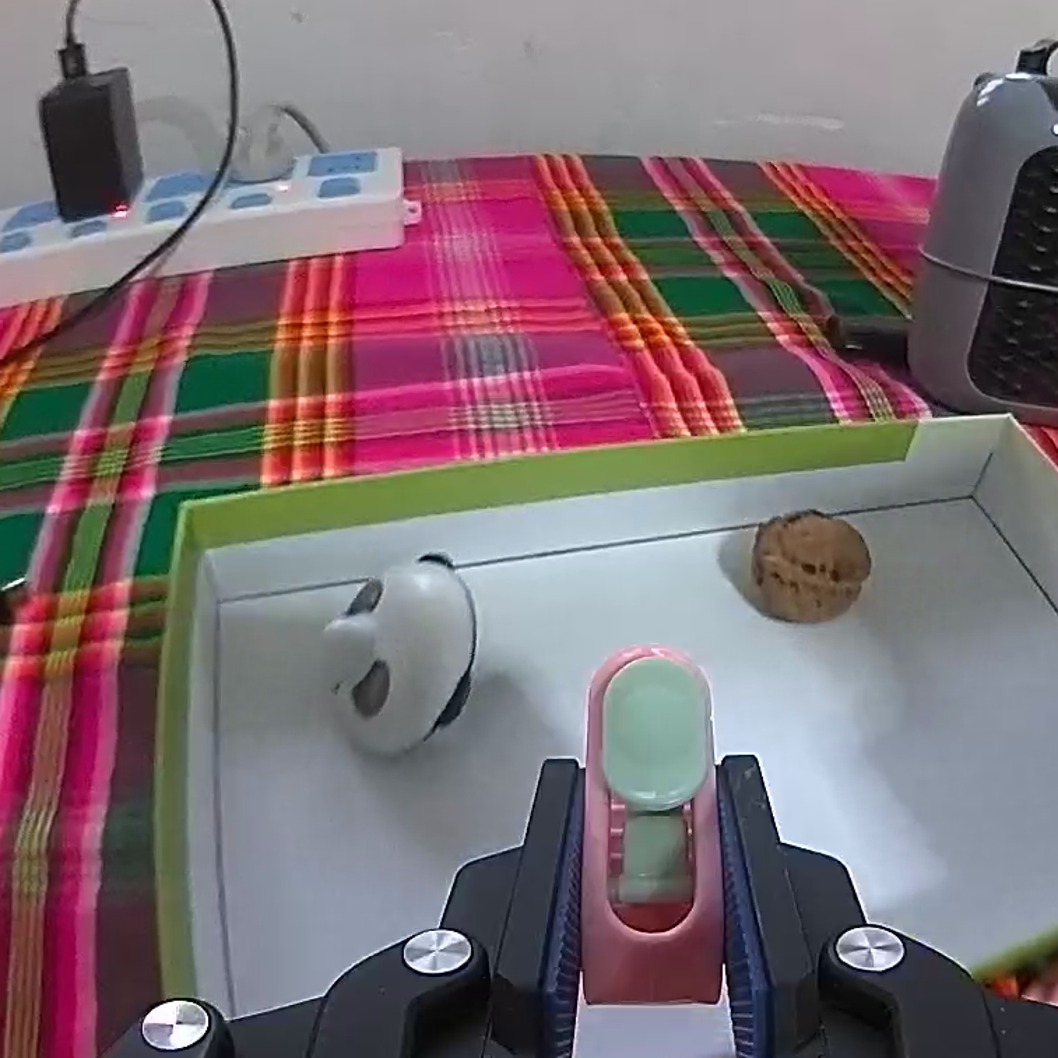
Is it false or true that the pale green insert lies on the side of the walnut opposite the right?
True.

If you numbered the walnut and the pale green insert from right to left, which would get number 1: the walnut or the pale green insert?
The walnut.

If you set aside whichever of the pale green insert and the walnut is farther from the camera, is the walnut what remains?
No.

